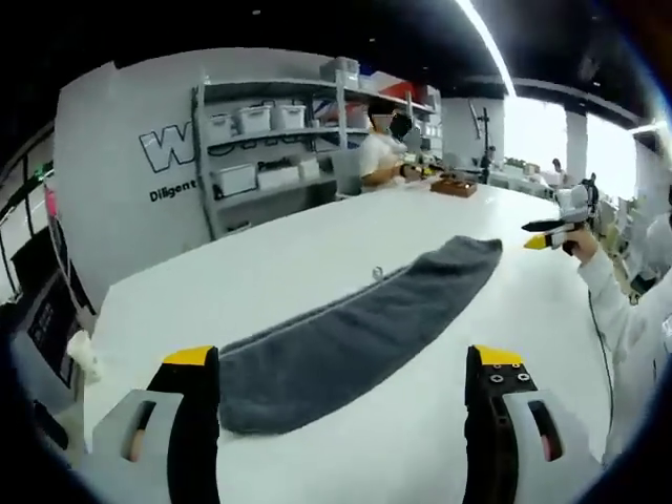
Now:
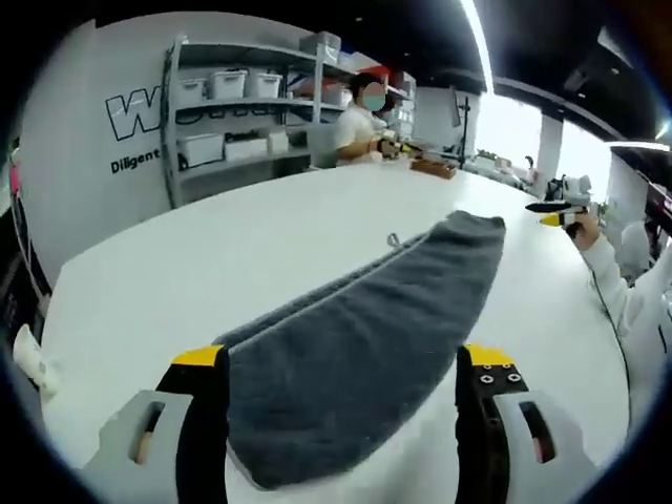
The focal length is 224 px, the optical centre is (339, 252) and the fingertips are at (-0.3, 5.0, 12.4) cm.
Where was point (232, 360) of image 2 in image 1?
[224, 363]
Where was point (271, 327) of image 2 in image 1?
[262, 339]
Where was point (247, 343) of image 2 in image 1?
[240, 351]
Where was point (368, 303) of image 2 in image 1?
[334, 327]
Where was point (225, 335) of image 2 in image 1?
[231, 344]
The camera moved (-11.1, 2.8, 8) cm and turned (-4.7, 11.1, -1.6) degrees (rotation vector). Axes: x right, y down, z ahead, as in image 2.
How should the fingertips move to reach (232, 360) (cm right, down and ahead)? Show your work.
Match in image 1: (224, 363)
Lens distortion: too large to triangulate
Depth by eye ~ 17.5 cm
Right of the camera ~ -10.1 cm
Down from the camera ~ 10.2 cm
Offset = (right, down, depth) - fingertips = (-10.1, 10.2, 17.5) - (-0.3, 5.0, 12.4) = (-9.8, 5.2, 5.1) cm
Between the fingers? no
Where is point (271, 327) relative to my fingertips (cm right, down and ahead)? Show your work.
Match in image 1: (262, 339)
Lens distortion: too large to triangulate
Depth by eye ~ 21.8 cm
Right of the camera ~ -7.2 cm
Down from the camera ~ 7.9 cm
Offset = (right, down, depth) - fingertips = (-7.2, 7.9, 21.8) - (-0.3, 5.0, 12.4) = (-6.9, 2.9, 9.4) cm
Between the fingers? no
